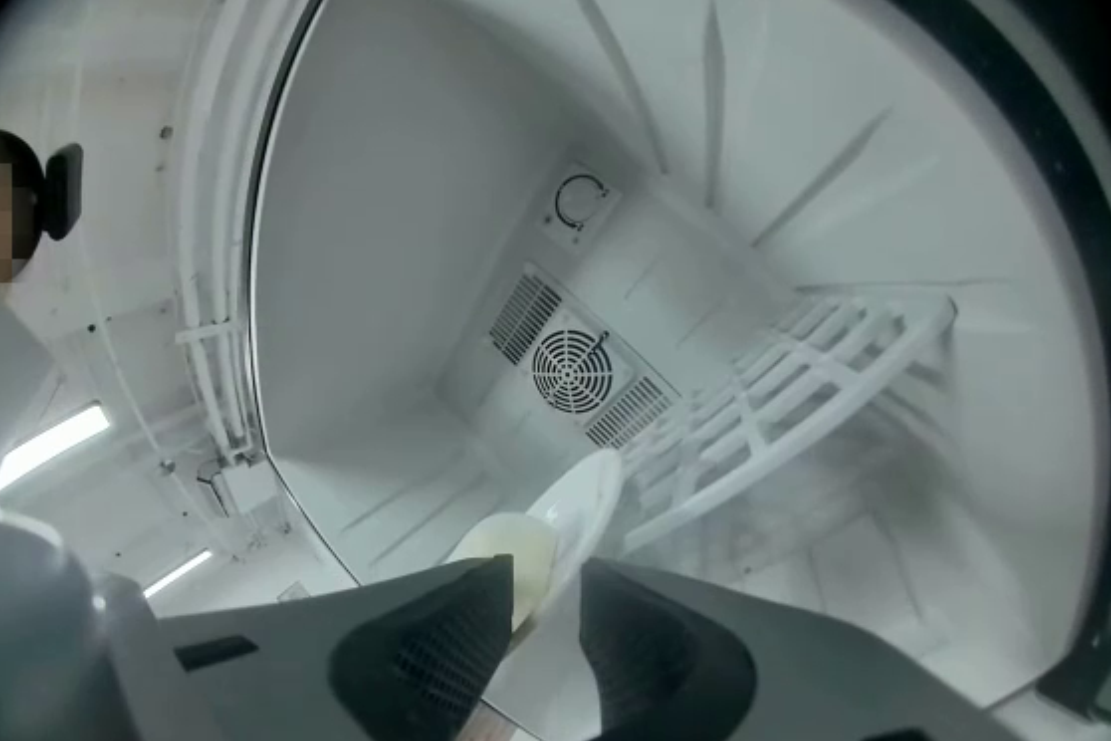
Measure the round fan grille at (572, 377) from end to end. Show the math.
True size ≈ 8.1 cm
Edge pixels: (572, 329), (572, 415)
Size in the image = 415 - 329 = 86 px
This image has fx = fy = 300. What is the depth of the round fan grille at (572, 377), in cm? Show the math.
Depth = focal length × true size / size in the image = 300 × 8.1 / 86 = 28.3 cm
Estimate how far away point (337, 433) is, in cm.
27.2
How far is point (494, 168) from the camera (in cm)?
18.1
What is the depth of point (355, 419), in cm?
28.8
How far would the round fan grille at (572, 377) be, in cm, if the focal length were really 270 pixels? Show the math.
Depth = focal length × true size / size in the image = 270 × 8.1 / 86 = 25.4 cm
